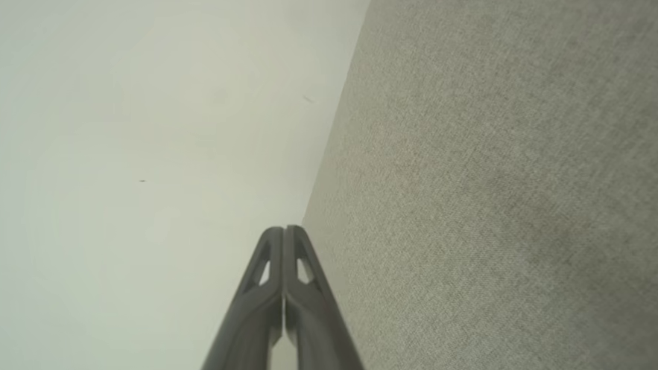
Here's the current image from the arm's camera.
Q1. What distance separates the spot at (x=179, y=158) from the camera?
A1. approximately 55.8 cm

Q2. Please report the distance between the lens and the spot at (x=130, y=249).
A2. approximately 60.1 cm

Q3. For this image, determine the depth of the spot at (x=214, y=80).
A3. approximately 53.1 cm

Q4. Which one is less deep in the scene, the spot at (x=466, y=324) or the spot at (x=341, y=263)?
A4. the spot at (x=466, y=324)

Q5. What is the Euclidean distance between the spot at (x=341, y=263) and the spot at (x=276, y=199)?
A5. approximately 31.0 cm

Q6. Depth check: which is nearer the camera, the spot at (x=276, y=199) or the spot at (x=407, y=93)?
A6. the spot at (x=407, y=93)

